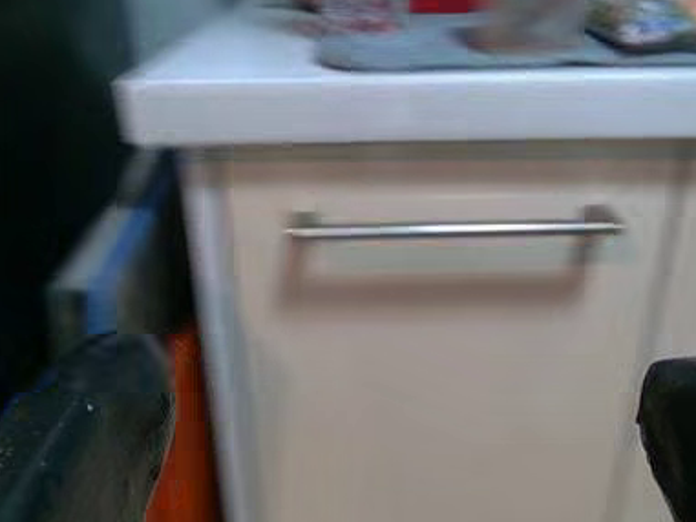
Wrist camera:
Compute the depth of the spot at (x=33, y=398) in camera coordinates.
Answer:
75 millimetres
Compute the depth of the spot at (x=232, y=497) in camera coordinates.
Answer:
571 millimetres
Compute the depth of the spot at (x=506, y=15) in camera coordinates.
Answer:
460 millimetres
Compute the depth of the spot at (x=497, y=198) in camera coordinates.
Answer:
463 millimetres
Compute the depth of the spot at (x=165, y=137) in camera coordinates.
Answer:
424 millimetres
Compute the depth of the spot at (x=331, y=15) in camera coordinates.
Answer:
547 millimetres
